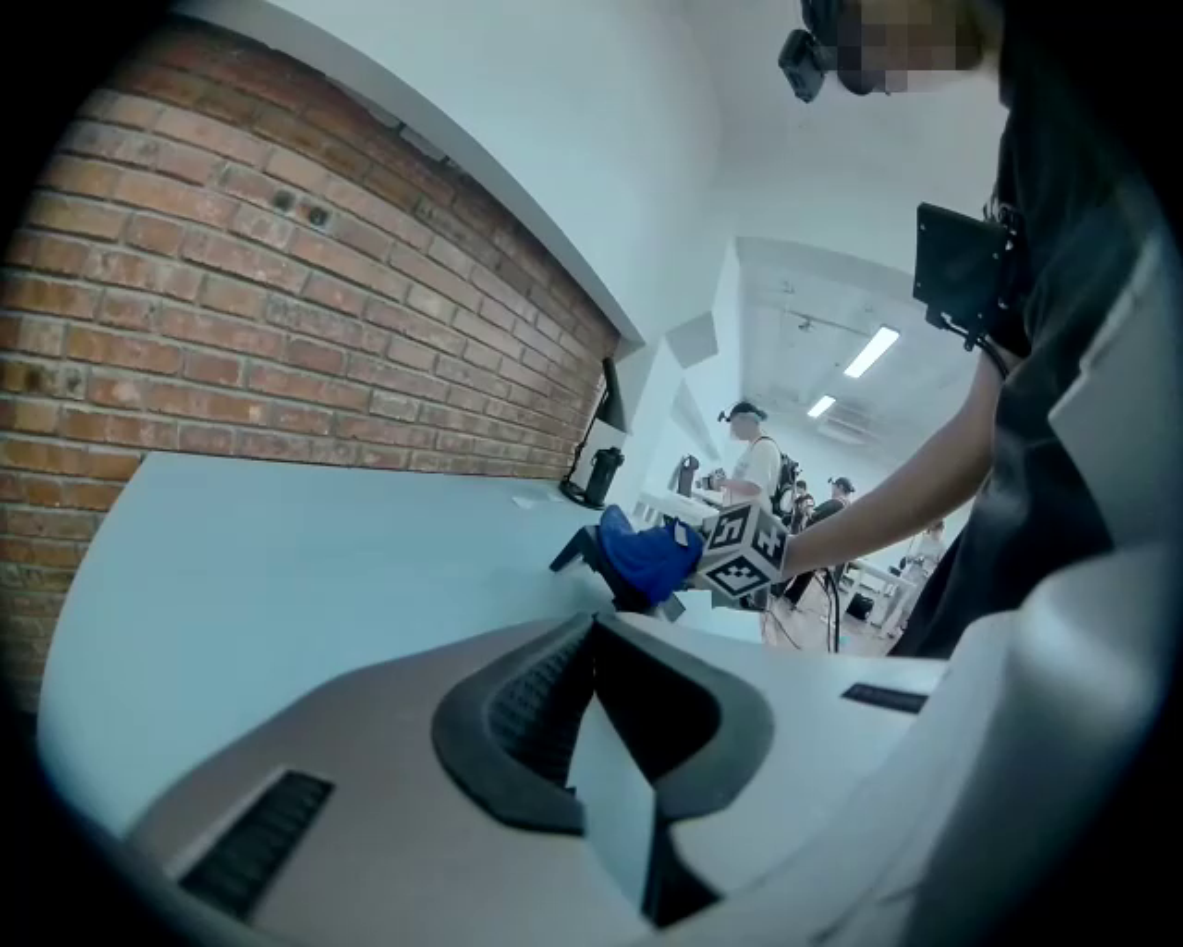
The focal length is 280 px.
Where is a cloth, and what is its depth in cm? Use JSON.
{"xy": [655, 563], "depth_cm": 35.6}
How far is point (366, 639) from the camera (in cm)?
19.0
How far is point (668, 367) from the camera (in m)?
1.25
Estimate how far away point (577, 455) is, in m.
1.06
